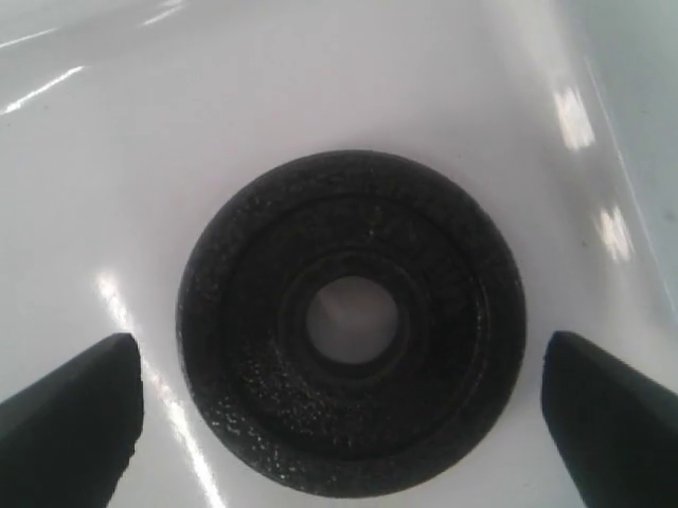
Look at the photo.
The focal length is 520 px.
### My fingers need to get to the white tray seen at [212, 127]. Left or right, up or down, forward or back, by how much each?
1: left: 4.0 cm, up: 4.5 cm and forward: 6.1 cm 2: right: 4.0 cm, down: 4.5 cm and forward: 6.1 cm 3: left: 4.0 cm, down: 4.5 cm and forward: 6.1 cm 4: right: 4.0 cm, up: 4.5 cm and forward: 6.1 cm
1: left: 4.0 cm, up: 4.5 cm and forward: 6.1 cm

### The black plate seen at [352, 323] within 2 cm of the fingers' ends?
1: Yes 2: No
2: No

